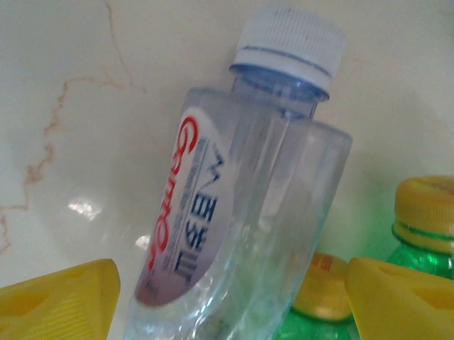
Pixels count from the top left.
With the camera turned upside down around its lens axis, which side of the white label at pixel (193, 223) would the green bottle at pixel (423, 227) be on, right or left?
left
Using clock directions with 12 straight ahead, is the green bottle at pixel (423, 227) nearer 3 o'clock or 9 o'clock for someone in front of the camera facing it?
9 o'clock
